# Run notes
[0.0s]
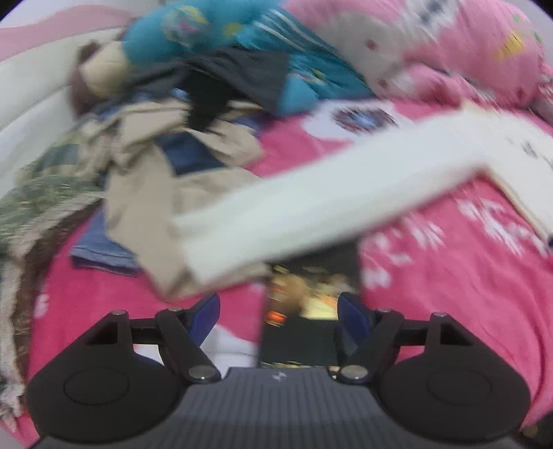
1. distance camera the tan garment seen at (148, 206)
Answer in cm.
27.1 cm
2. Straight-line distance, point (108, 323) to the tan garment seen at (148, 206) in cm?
22.3 cm
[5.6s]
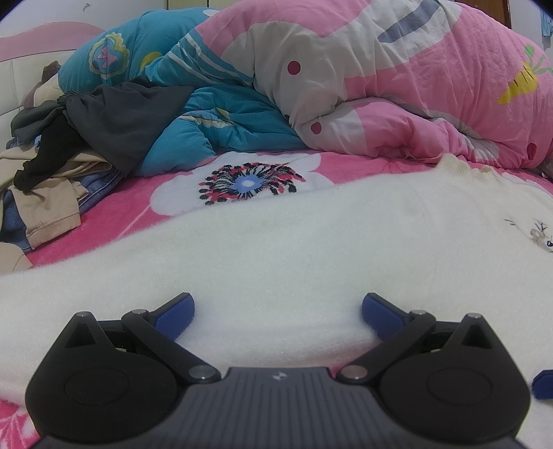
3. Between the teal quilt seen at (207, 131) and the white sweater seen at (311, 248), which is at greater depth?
The teal quilt
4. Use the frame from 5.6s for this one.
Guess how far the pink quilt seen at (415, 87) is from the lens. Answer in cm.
34.4 cm
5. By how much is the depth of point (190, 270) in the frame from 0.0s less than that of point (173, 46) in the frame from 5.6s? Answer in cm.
19.3 cm
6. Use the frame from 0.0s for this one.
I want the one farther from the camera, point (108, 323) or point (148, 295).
Point (148, 295)
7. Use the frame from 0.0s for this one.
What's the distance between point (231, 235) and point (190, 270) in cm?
4.5 cm
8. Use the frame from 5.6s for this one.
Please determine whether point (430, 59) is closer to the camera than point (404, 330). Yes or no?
No
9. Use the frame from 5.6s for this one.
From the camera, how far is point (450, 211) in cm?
20.7 cm
